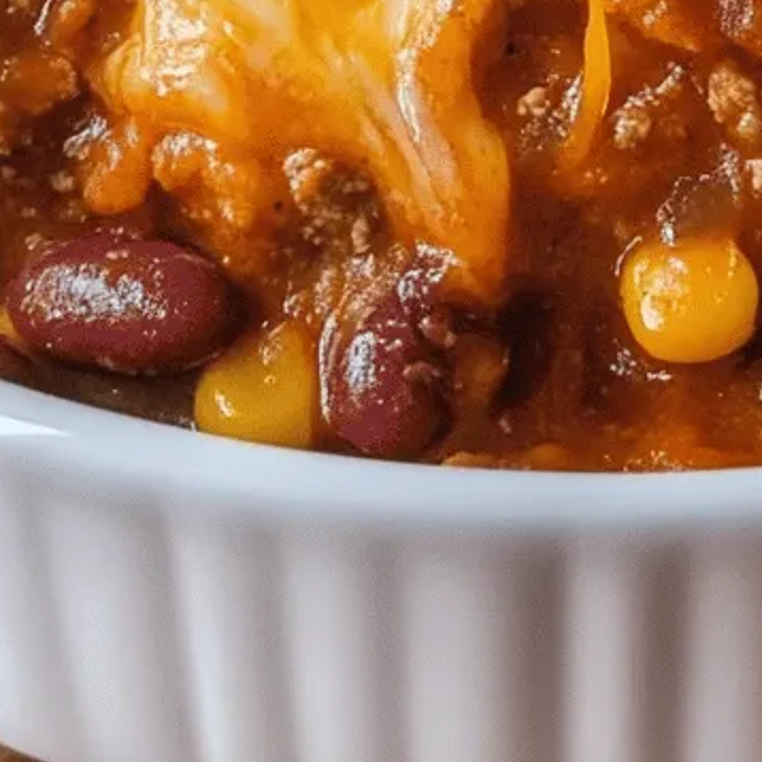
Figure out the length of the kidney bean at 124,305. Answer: About 0.015m
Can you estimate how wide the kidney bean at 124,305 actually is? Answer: About 0.009m
